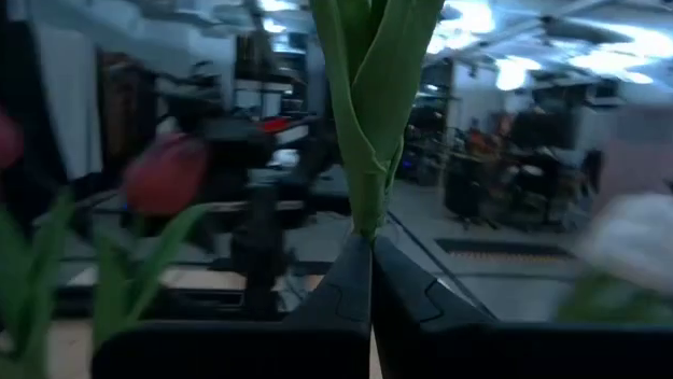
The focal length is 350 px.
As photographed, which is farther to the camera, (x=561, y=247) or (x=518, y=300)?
(x=561, y=247)

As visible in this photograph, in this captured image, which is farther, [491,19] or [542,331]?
[491,19]

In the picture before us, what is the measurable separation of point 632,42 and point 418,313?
5359 millimetres

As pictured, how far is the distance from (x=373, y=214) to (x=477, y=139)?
15.868 ft

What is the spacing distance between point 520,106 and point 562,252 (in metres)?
1.887

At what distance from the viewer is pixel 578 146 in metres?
4.032

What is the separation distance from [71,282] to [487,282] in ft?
8.695

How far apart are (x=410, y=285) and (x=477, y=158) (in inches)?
191.00

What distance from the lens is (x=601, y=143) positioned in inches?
154.88

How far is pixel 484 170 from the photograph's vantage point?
14.794ft

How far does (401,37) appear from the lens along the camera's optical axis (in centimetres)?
10.0

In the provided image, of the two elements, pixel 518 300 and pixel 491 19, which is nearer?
pixel 518 300

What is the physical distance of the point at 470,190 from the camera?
451.3cm

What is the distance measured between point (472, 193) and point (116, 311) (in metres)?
4.695

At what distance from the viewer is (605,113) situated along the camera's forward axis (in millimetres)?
3927

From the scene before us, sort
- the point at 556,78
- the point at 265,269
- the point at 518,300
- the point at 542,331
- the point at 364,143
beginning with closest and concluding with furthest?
the point at 542,331 < the point at 364,143 < the point at 265,269 < the point at 518,300 < the point at 556,78

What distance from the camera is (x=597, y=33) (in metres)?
4.008

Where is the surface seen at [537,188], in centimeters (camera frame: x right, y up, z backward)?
(246.1, 0.6, -424.2)

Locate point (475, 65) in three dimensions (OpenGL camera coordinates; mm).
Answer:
(1786, 1599, -4476)

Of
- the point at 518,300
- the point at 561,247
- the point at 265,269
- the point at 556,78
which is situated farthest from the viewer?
the point at 556,78

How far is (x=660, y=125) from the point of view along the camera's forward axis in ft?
12.099

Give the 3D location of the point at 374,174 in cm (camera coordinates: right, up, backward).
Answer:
(1.1, 0.4, -10.4)

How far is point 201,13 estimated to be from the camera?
12.673 feet
